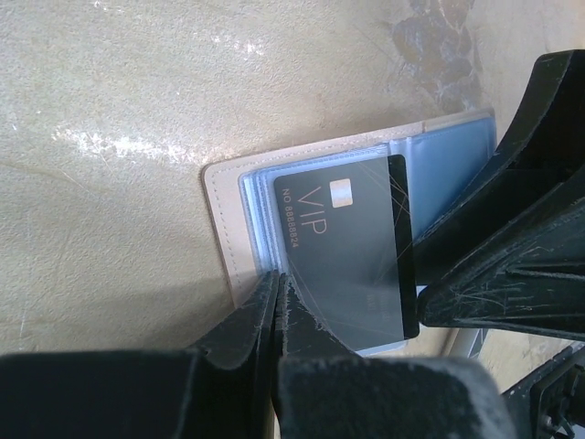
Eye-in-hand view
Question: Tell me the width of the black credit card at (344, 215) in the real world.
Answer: I'd estimate 54 mm.

